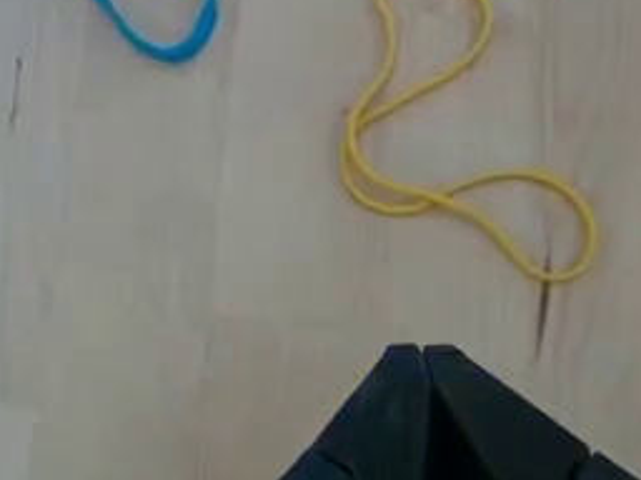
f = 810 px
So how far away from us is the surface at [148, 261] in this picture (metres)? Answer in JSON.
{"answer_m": 0.237}

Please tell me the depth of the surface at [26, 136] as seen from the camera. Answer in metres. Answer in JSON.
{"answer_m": 0.244}

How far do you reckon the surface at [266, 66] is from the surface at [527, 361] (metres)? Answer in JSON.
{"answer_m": 0.118}

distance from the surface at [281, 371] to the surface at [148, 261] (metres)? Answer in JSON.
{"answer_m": 0.050}

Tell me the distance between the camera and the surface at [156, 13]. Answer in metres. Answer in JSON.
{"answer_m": 0.254}

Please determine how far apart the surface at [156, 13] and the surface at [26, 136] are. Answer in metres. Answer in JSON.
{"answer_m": 0.055}

